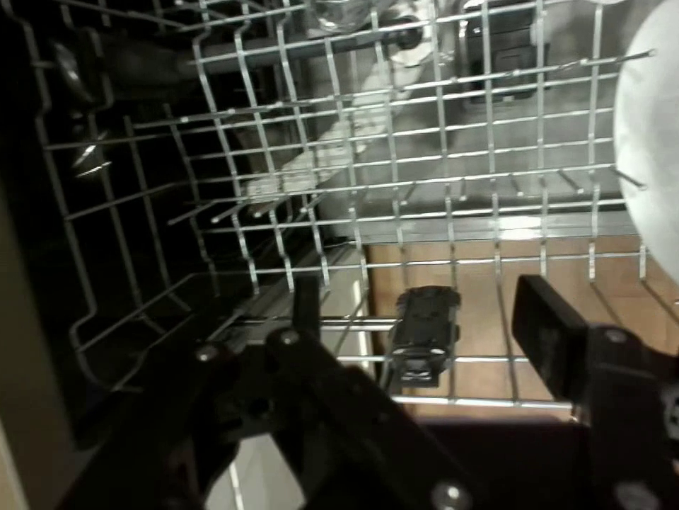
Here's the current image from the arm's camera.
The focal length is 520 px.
What's farther from the viewpoint: the spot at 515,476 or the spot at 467,91?
A. the spot at 467,91
B. the spot at 515,476
Answer: A
How far are the spot at 595,482 and the spot at 515,476 from each other?
A. 12 mm
B. 128 mm
C. 26 mm
D. 58 mm
Answer: A
Can you tell me which is farther away, the spot at 586,217 or the spot at 595,482?
A. the spot at 595,482
B. the spot at 586,217
Answer: B
Between the spot at 252,86 and the spot at 656,44, which is at greater depth?
A. the spot at 656,44
B. the spot at 252,86
Answer: B
Judging from the image, how far is the spot at 252,86 from the spot at 586,217?
A. 465 mm
B. 327 mm
Answer: B
